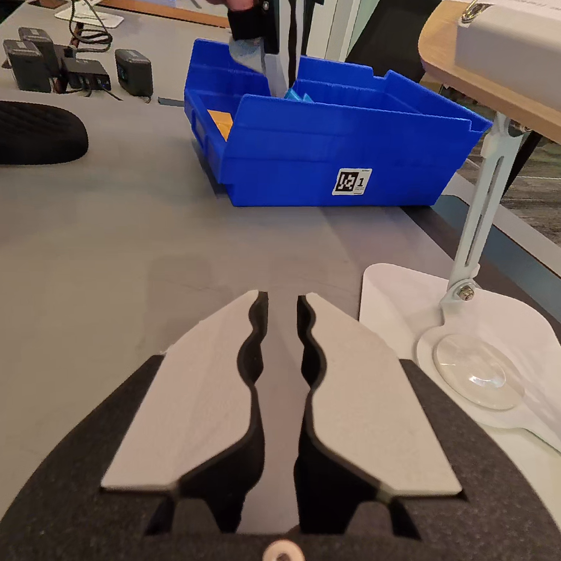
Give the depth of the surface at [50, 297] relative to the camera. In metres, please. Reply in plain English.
It's 0.230 metres away.

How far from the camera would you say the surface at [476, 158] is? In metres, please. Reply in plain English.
It's 3.331 metres away.

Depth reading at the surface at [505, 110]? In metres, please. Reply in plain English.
Depth: 0.176 metres.

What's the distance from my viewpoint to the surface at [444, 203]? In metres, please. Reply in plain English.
0.478 metres.

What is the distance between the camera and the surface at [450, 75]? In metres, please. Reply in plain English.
About 0.206 metres from the camera.

